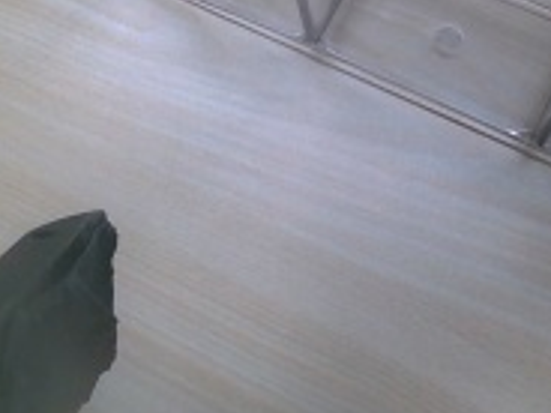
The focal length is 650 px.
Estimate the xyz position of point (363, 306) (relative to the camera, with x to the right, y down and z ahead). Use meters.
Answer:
(0.028, 0.032, 0.206)

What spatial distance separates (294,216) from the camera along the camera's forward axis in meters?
0.215

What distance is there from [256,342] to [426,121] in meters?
0.091

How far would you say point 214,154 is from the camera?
22.4 centimetres

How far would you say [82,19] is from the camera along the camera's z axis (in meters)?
0.242

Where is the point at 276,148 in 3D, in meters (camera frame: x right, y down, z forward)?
(0.001, -0.020, 0.221)

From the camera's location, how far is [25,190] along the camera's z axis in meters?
0.234

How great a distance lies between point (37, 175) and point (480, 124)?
15.4 centimetres

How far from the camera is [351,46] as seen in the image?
0.728ft

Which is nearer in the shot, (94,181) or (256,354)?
(256,354)

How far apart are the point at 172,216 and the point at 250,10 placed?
0.078 m

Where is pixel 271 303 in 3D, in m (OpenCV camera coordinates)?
(-0.001, 0.032, 0.212)

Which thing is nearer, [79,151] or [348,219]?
[348,219]

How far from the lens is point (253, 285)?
21.4 centimetres

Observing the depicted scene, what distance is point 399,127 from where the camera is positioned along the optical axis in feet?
0.703

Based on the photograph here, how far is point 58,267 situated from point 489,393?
153 mm

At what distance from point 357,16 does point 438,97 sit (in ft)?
0.132

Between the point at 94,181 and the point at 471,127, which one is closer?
the point at 471,127

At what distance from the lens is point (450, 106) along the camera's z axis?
21.2cm

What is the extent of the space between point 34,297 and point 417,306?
14.8cm

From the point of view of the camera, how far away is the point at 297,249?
8.39 inches
